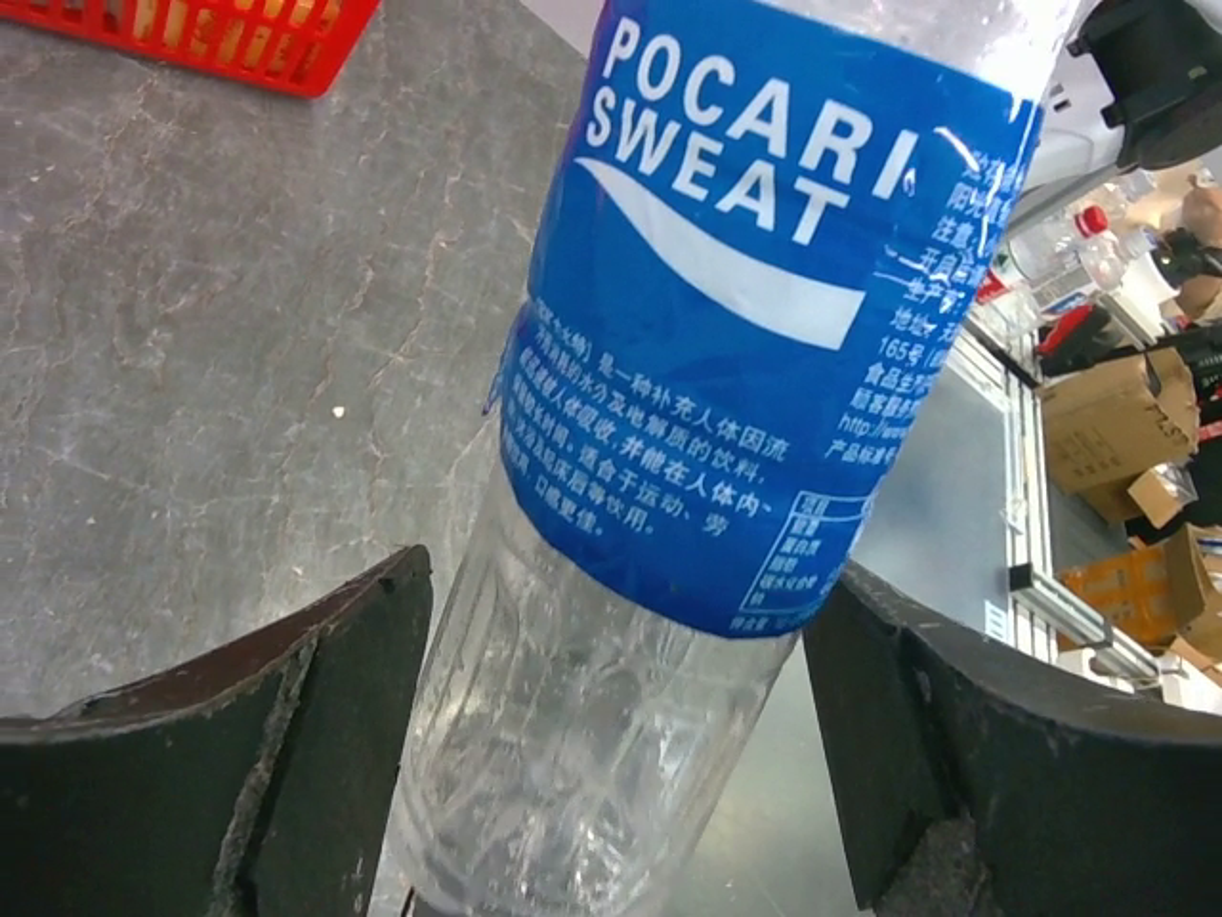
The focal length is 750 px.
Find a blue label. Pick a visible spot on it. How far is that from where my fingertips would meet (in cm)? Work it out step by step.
Where the fingertips would meet: at (612, 559), depth: about 14.9 cm
Blue label: at (778, 209), depth: about 6.8 cm
Forward = object depth - fingertip depth = 6.8 - 14.9 = -8.1 cm
Right of the fingertips: about 1.6 cm
Down from the fingertips: about -4.3 cm
Straight-line distance = sqrt(forward^2 + right^2 + down^2) = sqrt((-8.1)^2 + 1.6^2 + (-4.3)^2) = 9.3 cm
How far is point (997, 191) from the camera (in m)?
0.07
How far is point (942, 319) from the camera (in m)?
0.07
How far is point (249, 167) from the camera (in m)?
0.47
